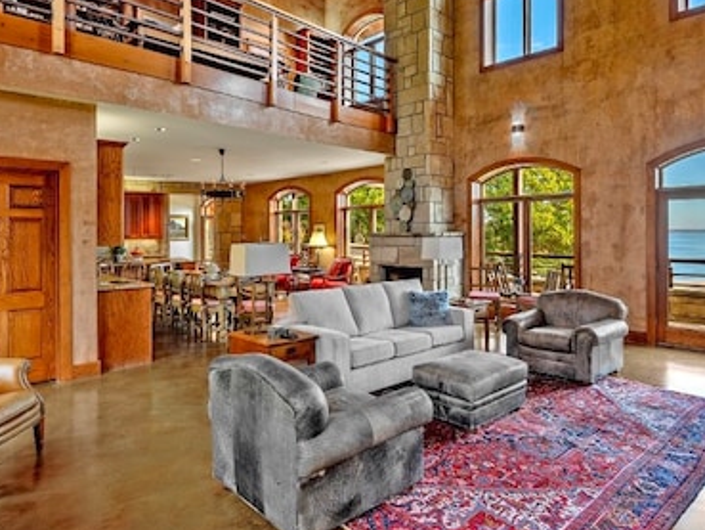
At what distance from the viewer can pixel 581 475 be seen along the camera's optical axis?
121 inches

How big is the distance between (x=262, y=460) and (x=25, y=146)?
12.1ft

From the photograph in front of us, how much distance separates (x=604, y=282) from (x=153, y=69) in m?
5.55

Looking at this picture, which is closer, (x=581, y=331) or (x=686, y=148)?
(x=581, y=331)

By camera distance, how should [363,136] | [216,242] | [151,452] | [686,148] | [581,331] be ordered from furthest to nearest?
1. [216,242]
2. [363,136]
3. [686,148]
4. [581,331]
5. [151,452]

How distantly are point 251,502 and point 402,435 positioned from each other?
80 centimetres

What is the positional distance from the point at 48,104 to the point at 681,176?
6.50m

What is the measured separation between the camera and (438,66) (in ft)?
25.5

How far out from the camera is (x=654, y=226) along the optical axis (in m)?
6.21

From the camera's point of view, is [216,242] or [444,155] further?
[216,242]

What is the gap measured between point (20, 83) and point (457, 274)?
5756mm

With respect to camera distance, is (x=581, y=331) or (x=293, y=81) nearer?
(x=581, y=331)

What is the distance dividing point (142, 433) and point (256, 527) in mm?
1532

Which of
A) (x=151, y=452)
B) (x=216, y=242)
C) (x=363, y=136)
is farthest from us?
(x=216, y=242)

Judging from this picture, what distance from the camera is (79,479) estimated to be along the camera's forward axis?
3083 millimetres

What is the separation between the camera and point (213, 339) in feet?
22.8

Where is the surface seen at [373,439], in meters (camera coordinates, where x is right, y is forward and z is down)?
(0.10, 2.57, 0.79)

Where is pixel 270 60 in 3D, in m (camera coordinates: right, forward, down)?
(-0.98, 6.38, -2.45)

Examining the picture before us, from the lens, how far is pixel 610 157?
6.47m

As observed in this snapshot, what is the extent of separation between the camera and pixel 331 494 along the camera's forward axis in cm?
249

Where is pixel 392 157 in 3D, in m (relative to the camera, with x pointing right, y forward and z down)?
(0.60, 8.13, -1.63)

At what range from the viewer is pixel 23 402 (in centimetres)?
317

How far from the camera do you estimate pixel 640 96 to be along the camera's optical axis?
20.3 feet
